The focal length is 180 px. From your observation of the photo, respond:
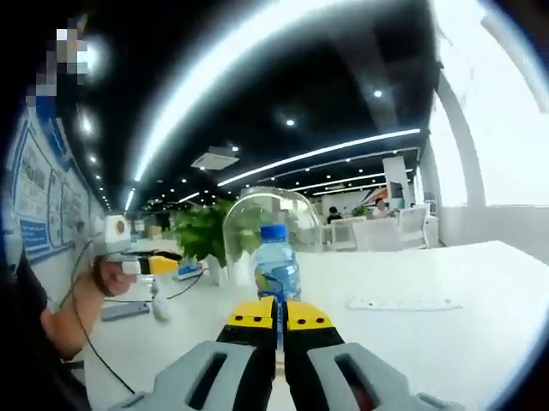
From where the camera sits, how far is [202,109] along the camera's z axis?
236.6cm

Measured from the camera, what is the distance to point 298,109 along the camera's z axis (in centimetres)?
270.2

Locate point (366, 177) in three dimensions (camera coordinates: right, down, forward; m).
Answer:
(2.589, -1.031, 5.061)

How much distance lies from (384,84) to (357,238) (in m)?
2.531

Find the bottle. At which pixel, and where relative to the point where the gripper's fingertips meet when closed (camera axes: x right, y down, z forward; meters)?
[274,271], offset (-0.021, 0.029, 0.118)

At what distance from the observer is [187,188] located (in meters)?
5.096

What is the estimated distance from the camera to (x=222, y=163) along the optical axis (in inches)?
159.78

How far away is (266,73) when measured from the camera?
6.188 ft

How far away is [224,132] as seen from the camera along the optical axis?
122.21 inches

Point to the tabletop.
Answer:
[446,325]

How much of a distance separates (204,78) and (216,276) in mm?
2432

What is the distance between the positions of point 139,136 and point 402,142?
604.3 cm

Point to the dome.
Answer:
(244, 216)

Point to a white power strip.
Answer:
(403, 302)

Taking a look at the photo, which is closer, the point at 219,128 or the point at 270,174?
the point at 219,128

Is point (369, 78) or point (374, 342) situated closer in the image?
point (374, 342)

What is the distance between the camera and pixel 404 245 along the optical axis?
65.85 inches

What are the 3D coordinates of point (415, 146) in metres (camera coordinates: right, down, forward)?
(3.733, -1.807, 3.823)

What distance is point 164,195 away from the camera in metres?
4.949

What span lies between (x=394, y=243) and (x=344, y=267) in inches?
32.94

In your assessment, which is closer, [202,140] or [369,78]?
[369,78]
